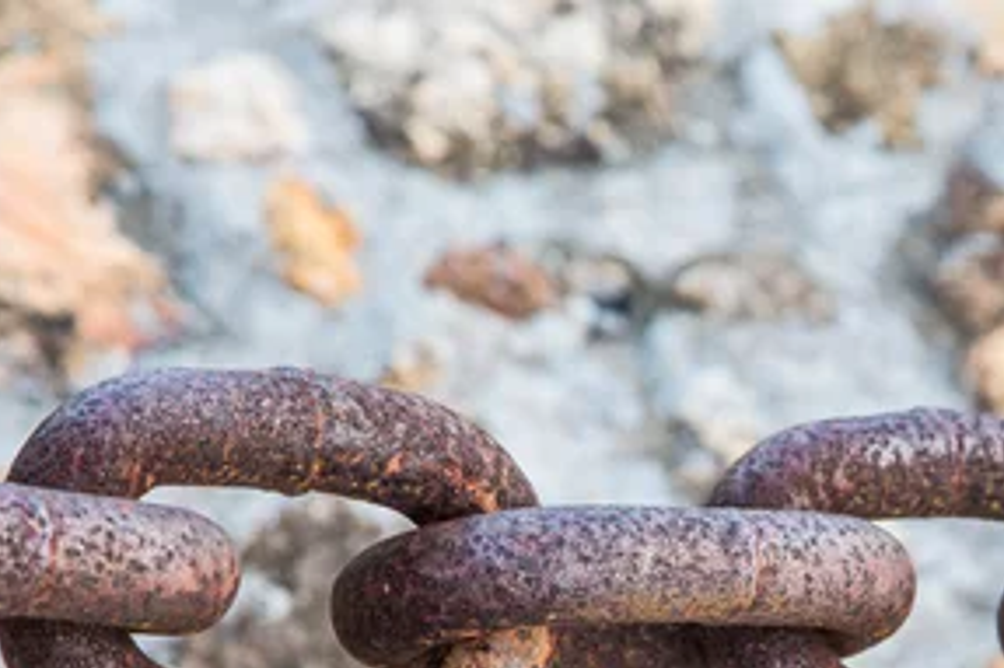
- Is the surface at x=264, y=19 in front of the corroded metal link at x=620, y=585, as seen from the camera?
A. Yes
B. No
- B
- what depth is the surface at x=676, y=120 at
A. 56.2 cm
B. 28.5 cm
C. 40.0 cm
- A
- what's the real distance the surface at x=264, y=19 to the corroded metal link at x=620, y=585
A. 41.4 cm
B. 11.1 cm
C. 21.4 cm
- C
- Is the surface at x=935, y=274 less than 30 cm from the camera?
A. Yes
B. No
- B
